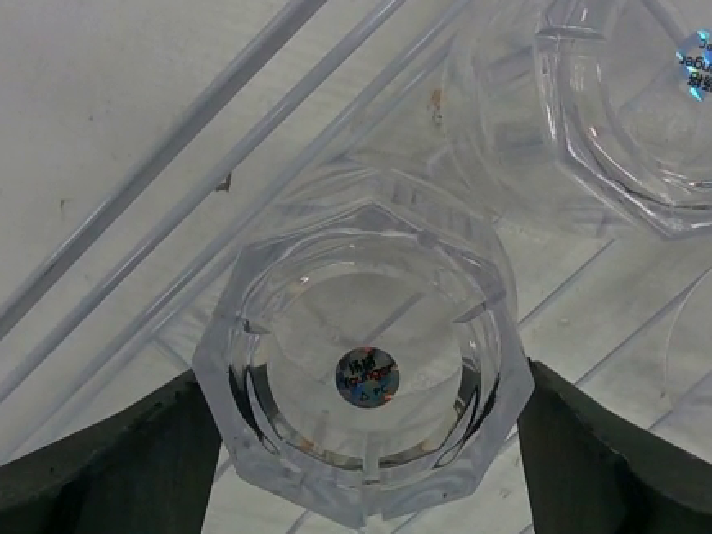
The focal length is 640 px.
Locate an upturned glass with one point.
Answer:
(362,377)

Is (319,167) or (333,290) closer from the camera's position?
(333,290)

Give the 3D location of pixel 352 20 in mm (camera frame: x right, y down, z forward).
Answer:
(-1, -82, 218)

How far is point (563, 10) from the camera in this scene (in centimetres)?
11.4

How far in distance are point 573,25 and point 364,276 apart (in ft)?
0.195

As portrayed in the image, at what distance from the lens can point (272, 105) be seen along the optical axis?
0.226 meters

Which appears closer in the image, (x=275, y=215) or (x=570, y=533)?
(x=570, y=533)

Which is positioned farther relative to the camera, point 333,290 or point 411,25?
point 411,25

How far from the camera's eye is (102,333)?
0.807 ft

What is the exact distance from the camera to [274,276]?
0.120 meters

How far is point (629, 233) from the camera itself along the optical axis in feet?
0.726

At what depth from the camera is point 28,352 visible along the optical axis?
0.821 ft

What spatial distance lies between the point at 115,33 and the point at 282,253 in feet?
0.488

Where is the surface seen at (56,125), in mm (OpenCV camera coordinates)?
(-105, -50, 234)

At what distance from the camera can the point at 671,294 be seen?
223mm

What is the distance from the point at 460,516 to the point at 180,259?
5.76 inches

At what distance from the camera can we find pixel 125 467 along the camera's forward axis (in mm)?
94

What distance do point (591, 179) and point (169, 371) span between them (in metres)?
0.181
